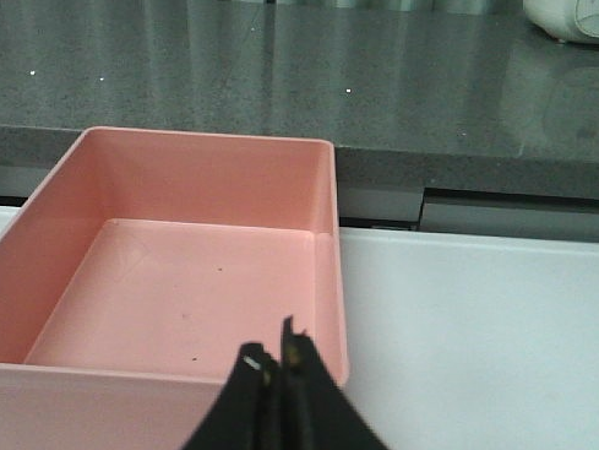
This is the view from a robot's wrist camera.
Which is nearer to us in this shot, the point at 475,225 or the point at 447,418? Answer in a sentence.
It's the point at 447,418.

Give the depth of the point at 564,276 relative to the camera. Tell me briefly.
59.2 centimetres, roughly.

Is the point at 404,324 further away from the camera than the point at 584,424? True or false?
true

